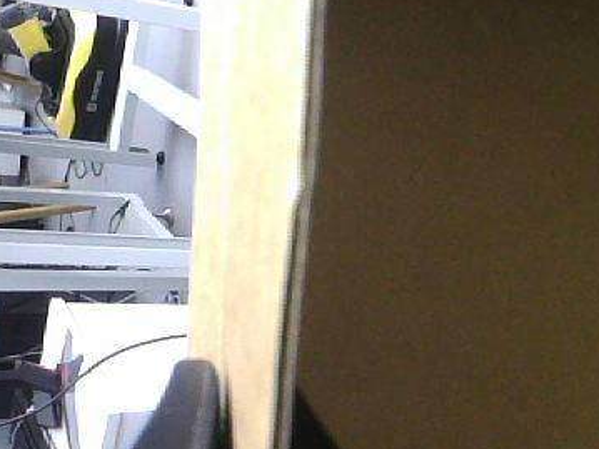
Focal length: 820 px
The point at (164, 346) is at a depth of 4.0 ft.
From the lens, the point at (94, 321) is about 4.0 ft away.
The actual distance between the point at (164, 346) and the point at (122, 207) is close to 2.9 ft.
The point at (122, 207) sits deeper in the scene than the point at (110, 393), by 3.0 ft.
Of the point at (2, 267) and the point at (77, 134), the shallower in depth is the point at (2, 267).
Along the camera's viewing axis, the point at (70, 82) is 7.4 ft out.
